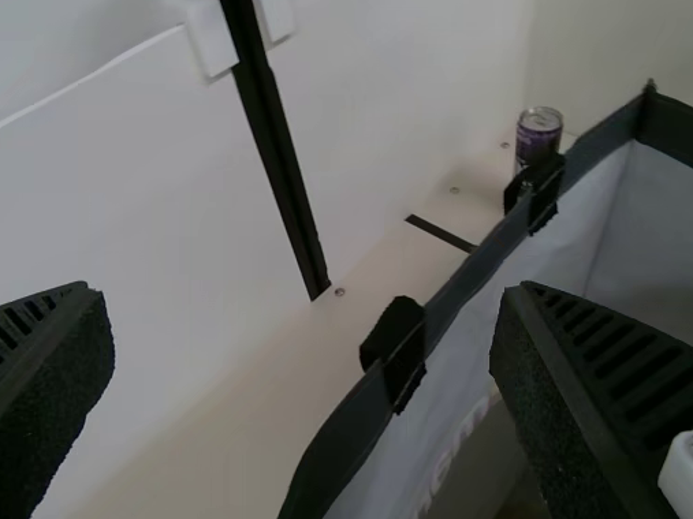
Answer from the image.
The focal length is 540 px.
Q: Need to know the nearer one: the surface at [551, 217] or the surface at [163, 101].
A: surface at [551, 217]
Q: Need to know the nearer one: the surface at [357, 14] or the surface at [30, 148].
A: surface at [30, 148]
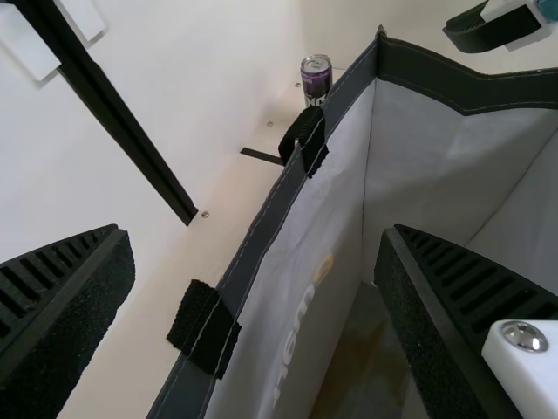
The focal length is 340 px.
Q: Need to know the nearer one: the surface at [113, 334] or the surface at [436, 271].
A: surface at [436, 271]
Q: Need to know the nearer one: the surface at [425, 181] or the surface at [514, 61].
A: surface at [425, 181]
